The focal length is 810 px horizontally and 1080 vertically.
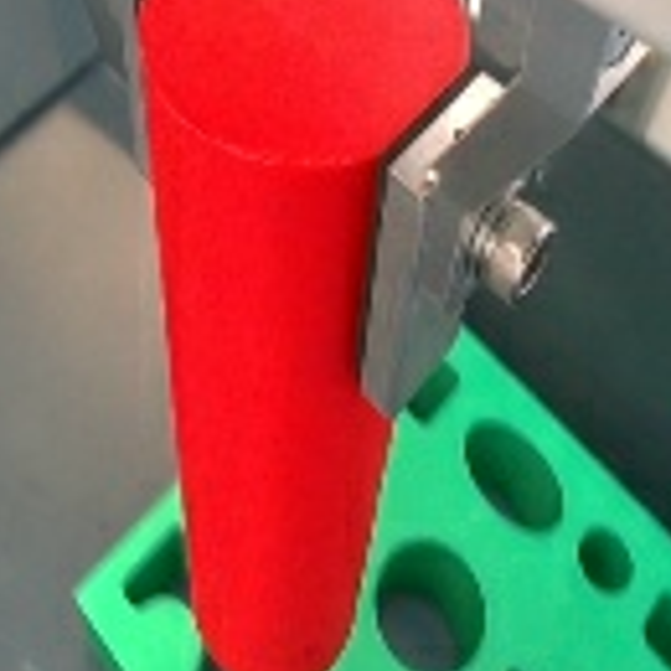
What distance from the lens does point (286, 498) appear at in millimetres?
161

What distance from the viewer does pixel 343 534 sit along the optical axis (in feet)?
0.583

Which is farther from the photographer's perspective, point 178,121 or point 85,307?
point 85,307

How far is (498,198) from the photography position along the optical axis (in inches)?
4.44

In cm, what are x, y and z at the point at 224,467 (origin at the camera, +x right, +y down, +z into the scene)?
(-2.2, 2.0, 15.9)

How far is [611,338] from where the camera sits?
435 mm

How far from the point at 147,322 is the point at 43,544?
0.408 ft

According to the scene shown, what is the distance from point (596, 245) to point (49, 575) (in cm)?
31.1

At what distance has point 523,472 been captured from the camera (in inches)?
17.67

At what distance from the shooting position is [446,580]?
1.363 ft

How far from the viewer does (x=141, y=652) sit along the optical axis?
1.167 ft

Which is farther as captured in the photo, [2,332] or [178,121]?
[2,332]

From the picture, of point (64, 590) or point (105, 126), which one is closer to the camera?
point (64, 590)

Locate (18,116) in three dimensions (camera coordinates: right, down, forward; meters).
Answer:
(-0.225, -0.117, 0.557)

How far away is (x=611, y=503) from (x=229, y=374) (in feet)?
1.070

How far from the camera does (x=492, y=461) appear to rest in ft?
1.513

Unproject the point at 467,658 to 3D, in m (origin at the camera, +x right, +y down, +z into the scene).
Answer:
(0.065, 0.120, 0.402)

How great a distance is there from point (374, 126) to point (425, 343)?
2.8cm

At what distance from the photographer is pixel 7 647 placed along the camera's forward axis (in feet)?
1.303

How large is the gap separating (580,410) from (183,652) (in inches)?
9.67

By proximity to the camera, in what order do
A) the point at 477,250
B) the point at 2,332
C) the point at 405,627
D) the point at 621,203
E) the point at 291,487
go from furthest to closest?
1. the point at 2,332
2. the point at 405,627
3. the point at 621,203
4. the point at 291,487
5. the point at 477,250

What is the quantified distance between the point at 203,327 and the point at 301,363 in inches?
0.70

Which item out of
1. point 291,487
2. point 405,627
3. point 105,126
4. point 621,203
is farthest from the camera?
point 105,126
